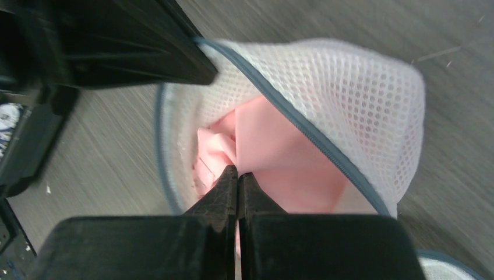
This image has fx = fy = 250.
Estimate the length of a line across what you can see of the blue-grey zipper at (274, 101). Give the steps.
Physical span ≈ 12.2 cm
Edges: (210, 41), (385, 205)
Apparent span = √((385 - 210)² + (205 - 41)²) = 240 px
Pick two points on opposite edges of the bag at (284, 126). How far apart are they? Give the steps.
Physical span ≈ 16.0 cm
Edges: (155, 124), (422, 129)
Apparent span = √((422 - 155)² + (129 - 124)²) = 267 px
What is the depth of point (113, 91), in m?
0.322
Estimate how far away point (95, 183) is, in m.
0.344
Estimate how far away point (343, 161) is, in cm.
11.2
